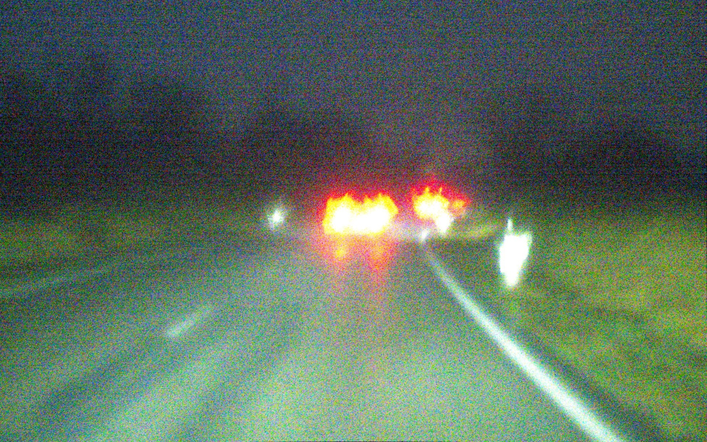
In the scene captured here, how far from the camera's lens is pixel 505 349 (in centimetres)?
1313

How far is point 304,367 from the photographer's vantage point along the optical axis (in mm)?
11714

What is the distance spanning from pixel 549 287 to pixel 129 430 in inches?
560

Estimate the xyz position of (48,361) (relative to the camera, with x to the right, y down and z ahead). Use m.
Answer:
(-2.89, 1.37, 12.03)

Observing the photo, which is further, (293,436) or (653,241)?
(653,241)

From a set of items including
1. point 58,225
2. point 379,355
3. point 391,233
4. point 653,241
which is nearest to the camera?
point 379,355

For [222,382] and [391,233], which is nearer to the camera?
[222,382]

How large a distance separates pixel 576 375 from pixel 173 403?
13.4ft

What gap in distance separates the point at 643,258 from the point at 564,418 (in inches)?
731

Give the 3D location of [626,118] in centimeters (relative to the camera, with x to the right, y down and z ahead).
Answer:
(671, -238, 3077)

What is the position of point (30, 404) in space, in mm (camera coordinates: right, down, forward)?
(-2388, 1390, 9393)

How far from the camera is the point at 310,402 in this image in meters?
9.44

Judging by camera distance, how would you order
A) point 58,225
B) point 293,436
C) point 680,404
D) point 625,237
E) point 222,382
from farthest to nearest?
1. point 58,225
2. point 625,237
3. point 222,382
4. point 680,404
5. point 293,436

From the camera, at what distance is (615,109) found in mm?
30836

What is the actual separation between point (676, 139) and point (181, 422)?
80.5ft

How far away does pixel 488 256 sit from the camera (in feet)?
71.2

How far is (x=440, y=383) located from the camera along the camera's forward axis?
10587mm

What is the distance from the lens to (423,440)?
8156mm

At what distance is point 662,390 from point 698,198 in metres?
19.7

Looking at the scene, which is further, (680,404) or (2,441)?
(680,404)

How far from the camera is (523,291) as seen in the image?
21469 mm

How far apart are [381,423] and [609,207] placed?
24.4 metres

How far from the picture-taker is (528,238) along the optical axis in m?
21.8
